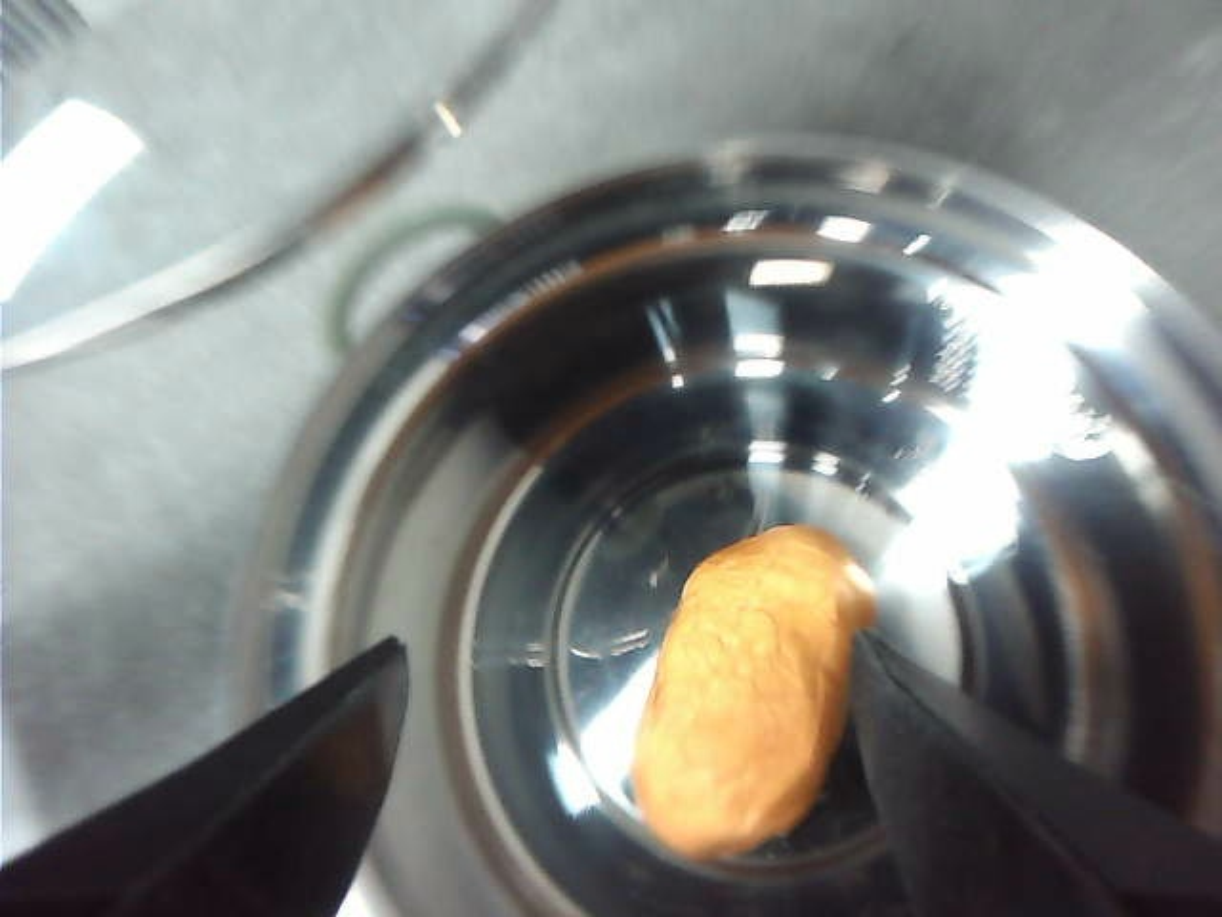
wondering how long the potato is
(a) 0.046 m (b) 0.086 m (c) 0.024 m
b
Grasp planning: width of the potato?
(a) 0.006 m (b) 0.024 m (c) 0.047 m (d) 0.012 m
c
